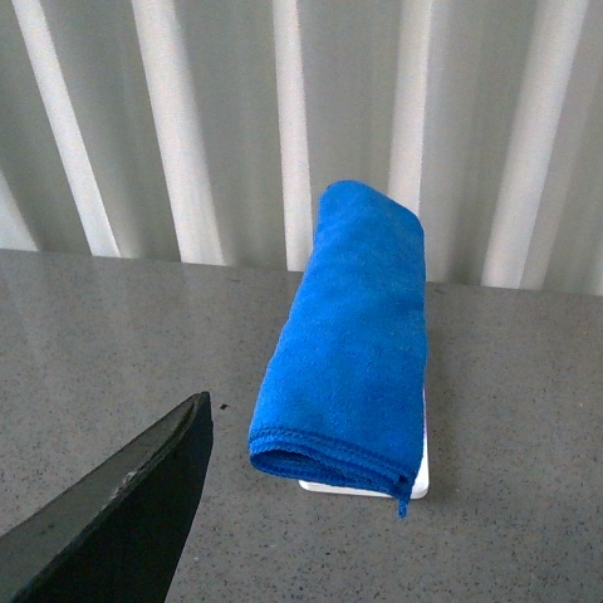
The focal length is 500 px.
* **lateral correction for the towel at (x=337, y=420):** 2.5 centimeters to the left
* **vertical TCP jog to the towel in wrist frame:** 12.5 centimeters down
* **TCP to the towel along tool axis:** 13.5 centimeters
